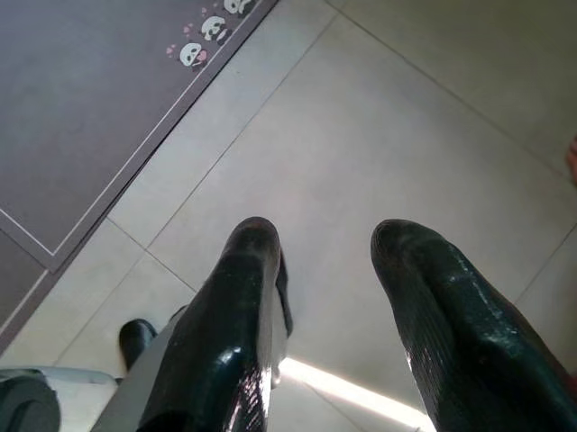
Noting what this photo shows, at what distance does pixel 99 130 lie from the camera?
67.9 cm

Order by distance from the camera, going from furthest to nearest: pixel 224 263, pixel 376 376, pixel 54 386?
pixel 376 376, pixel 54 386, pixel 224 263

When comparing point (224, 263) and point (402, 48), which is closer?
point (224, 263)

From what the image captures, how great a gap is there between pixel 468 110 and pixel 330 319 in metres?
0.460

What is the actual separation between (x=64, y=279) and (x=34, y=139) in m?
0.269

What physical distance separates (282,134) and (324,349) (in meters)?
0.395

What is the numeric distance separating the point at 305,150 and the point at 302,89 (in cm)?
11.5

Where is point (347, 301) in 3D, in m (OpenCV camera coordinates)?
(0.103, 0.160, 0.650)

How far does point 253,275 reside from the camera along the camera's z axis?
6.8cm

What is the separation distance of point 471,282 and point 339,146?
0.622 m

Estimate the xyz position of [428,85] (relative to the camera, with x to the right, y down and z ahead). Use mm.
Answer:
(258, -236, 673)

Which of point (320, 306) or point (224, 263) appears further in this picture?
point (320, 306)

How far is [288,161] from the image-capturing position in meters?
0.670

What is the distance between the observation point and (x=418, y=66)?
2.214 feet

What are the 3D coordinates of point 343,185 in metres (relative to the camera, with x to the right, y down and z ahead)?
(0.097, -0.048, 0.665)

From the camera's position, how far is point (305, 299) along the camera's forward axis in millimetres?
653

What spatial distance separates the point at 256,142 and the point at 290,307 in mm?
306

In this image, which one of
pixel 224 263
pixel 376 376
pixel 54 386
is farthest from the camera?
pixel 376 376

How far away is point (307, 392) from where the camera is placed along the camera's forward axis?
64.6 centimetres

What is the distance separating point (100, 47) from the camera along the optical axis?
687 mm

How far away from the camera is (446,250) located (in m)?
0.072

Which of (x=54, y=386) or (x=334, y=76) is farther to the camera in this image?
(x=334, y=76)

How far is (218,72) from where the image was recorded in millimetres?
679
